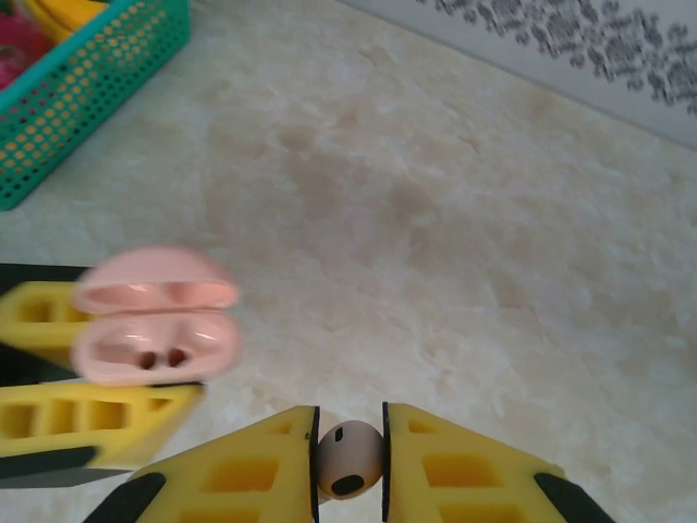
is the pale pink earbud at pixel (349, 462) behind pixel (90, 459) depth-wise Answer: nope
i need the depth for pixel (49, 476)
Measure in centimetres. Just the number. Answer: 12.8
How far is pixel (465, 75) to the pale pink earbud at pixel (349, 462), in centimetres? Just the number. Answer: 48.5
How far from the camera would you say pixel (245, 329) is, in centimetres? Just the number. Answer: 36.0
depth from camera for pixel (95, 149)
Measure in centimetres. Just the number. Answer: 42.9
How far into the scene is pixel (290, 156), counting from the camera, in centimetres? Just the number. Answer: 42.9
